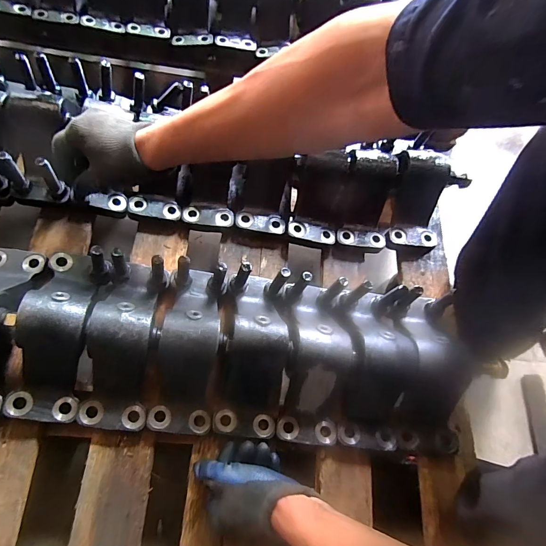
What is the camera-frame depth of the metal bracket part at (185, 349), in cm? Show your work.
Opposite edges: (215, 267), (195, 434)
True size across the view ~ 21.3 cm
Size in pixels = sqrt((215 - 195)**2 + (434 - 267)**2) = 168 px
Focal length ~ 330 px
Depth = focal length * true size / size in pixels = 330 * 21.3 / 168 = 41.8 cm
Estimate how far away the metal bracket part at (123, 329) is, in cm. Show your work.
Opposite edges: (155, 256), (126, 429)
True size across the view ~ 22.1 cm
Size in pixels = sqrt((155 - 126)**2 + (429 - 256)**2) = 175 px
Depth = focal length * true size / size in pixels = 330 * 22.1 / 175 = 41.7 cm
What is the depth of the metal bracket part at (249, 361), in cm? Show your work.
Opposite edges: (257, 277), (248, 436)
True size across the view ~ 20.7 cm
Size in pixels = sqrt((257 - 248)**2 + (436 - 277)**2) = 159 px
Depth = focal length * true size / size in pixels = 330 * 20.7 / 159 = 43.0 cm
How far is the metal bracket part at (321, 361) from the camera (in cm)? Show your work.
Opposite edges: (340, 278), (329, 445)
True size across the view ~ 22.2 cm
Size in pixels = sqrt((340 - 329)**2 + (445 - 278)**2) = 167 px
Depth = focal length * true size / size in pixels = 330 * 22.2 / 167 = 43.9 cm
